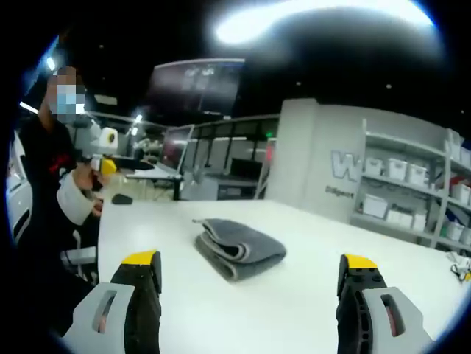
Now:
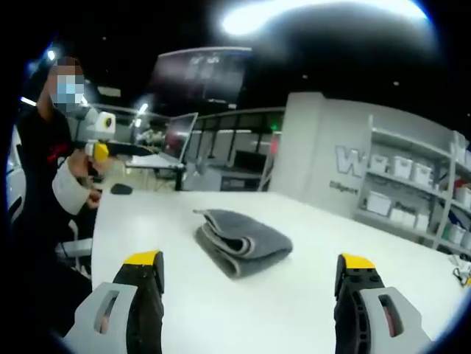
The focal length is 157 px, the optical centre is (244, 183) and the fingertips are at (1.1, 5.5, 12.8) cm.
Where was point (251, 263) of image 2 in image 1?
[247, 267]
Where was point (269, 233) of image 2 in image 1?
[264, 240]
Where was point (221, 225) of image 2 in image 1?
[218, 233]
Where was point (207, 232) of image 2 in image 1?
[206, 240]
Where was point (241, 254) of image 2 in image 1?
[237, 259]
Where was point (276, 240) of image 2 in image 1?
[270, 246]
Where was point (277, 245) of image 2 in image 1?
[272, 251]
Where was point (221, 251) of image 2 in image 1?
[219, 257]
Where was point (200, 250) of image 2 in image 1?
[200, 257]
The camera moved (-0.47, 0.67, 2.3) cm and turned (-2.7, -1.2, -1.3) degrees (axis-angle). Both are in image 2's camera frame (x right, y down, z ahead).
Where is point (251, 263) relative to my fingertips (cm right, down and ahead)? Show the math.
Match in image 1: (247, 267)
Lens distortion: small
Without the rotation = (247, 267) rotated by (2.7, 1.2, 1.3) degrees = (248, 258)
Parallax in y = 258 − 263 = -5 px, too small to triangulate
Estimated depth ≈ 28.2 cm
Right of the camera ≈ 1.3 cm
Down from the camera ≈ 15.8 cm
From the fingertips = (right, down, depth) − fingertips = (1.3, 15.8, 28.2) − (1.1, 5.5, 12.8) = (0.2, 10.3, 15.4) cm
If I closed now, would that point be between the fingertips? no
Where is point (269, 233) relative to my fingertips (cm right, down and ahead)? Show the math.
Match in image 1: (264, 240)
Lens distortion: small
Without the rotation = (264, 240) rotated by (2.7, 1.2, 1.3) degrees = (266, 232)
Parallax in x = 266 − 269 = -3 px, too small to triangulate
Estimated depth ≈ 32.9 cm
Right of the camera ≈ 5.4 cm
Down from the camera ≈ 11.0 cm
From the fingertips = (right, down, depth) − fingertips = (5.4, 11.0, 32.9) − (1.1, 5.5, 12.8) = (4.3, 5.5, 20.1) cm
If I closed now, would that point be between the fingertips? no
